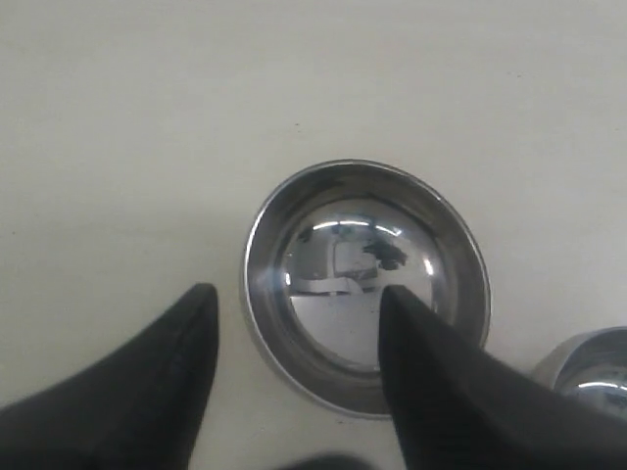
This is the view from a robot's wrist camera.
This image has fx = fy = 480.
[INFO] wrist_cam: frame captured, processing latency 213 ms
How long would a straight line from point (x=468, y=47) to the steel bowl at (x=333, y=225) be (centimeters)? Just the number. 24.4
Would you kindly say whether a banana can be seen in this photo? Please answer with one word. No
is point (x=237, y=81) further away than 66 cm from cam no
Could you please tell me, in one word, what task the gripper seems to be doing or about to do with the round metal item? Grasping
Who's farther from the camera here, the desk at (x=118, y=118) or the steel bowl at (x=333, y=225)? desk
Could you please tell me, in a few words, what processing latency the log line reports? 213 ms
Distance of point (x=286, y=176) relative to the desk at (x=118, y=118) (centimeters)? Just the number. 12.1
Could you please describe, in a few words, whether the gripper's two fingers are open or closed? Open, spread apart
